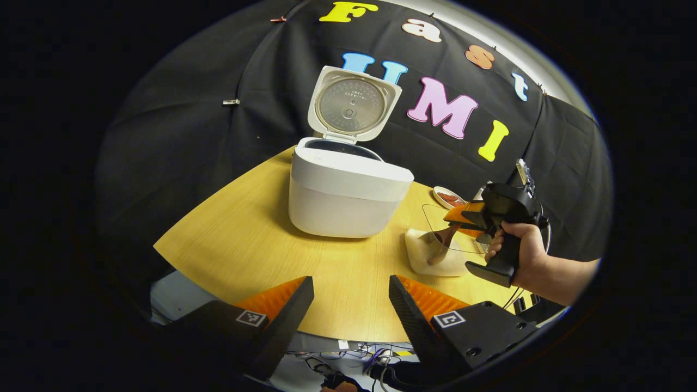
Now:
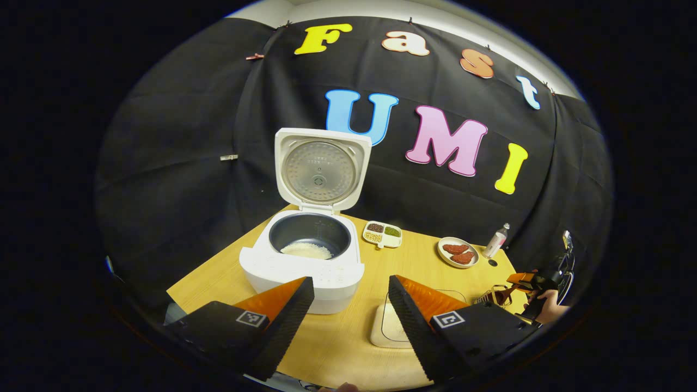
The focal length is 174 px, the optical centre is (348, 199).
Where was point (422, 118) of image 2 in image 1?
[426, 86]
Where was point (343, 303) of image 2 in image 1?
[391, 211]
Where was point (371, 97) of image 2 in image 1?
[385, 63]
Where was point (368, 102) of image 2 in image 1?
[381, 66]
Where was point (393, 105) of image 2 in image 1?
[403, 72]
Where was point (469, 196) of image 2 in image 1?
[456, 156]
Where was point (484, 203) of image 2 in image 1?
[468, 164]
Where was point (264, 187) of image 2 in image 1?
[260, 134]
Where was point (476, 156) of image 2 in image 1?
[465, 124]
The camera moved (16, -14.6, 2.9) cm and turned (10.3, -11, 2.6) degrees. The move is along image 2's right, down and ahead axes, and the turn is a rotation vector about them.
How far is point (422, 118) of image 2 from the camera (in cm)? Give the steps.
In image 1: (426, 86)
Lens distortion: too large to triangulate
Depth ≈ 60.2 cm
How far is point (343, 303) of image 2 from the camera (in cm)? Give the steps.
In image 1: (391, 211)
Lens distortion: too large to triangulate
Depth ≈ 27.6 cm
